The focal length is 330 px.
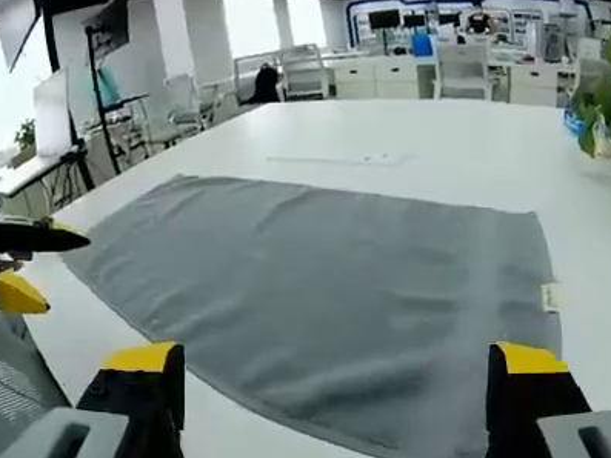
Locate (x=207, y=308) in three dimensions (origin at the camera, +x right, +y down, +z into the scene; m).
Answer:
(-0.103, 0.083, 0.323)

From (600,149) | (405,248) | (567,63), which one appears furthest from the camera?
(567,63)

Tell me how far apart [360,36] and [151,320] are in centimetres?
662.0

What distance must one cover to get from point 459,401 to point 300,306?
0.170 meters

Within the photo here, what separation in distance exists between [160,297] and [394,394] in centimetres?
27.2

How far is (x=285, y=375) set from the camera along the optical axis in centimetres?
24.3

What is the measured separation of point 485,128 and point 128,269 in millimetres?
780

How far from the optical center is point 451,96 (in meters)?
2.364

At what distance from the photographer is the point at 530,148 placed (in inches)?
20.96

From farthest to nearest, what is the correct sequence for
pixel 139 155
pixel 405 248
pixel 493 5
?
pixel 493 5
pixel 139 155
pixel 405 248

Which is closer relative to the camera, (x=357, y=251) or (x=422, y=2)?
(x=357, y=251)

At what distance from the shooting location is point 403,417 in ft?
0.632

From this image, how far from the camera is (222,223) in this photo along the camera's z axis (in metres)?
0.473

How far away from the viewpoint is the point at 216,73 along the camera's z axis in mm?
4307

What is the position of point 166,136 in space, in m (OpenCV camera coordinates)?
(-1.443, -0.933, 3.051)

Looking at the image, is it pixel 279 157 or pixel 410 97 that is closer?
pixel 279 157

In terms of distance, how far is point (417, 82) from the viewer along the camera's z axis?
2430 millimetres

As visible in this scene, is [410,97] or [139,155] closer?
[410,97]

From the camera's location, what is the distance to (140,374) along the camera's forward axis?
0.266 ft

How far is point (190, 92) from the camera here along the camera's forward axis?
3.241 meters

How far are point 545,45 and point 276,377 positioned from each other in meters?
3.602

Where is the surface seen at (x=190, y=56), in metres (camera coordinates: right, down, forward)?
(-1.657, -2.376, 3.884)

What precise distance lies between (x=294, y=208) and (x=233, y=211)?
101mm
